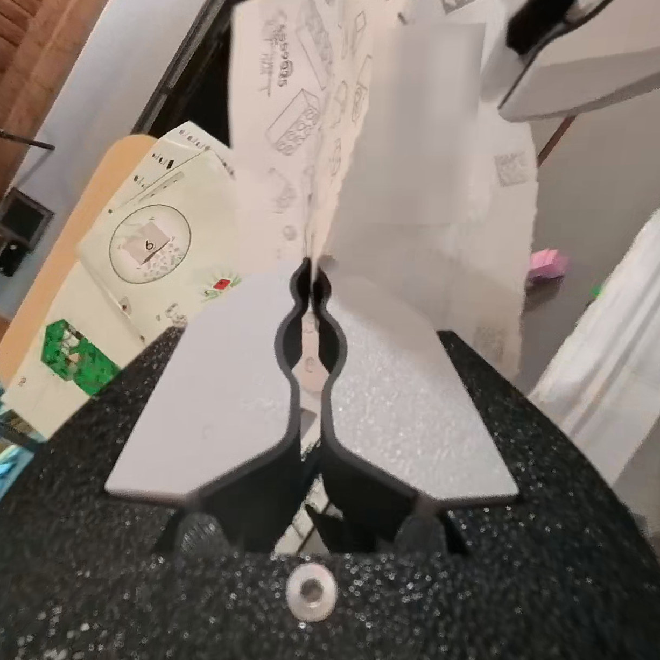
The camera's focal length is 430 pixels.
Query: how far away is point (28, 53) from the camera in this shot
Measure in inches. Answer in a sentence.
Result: The distance between the lens and point (28, 53) is 123.2 in.
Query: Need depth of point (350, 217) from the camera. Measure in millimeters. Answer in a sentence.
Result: Point (350, 217) sits 120 mm from the camera.
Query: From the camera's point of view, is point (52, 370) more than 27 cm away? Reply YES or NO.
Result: YES
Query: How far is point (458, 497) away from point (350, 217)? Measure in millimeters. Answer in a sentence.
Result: Point (350, 217) lies at a distance from point (458, 497) of about 78 mm.
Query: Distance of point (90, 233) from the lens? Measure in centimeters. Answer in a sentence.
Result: Point (90, 233) is at a depth of 42.1 cm.
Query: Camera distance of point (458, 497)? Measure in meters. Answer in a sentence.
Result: Relative to the camera, point (458, 497) sits at a depth of 0.067 m.
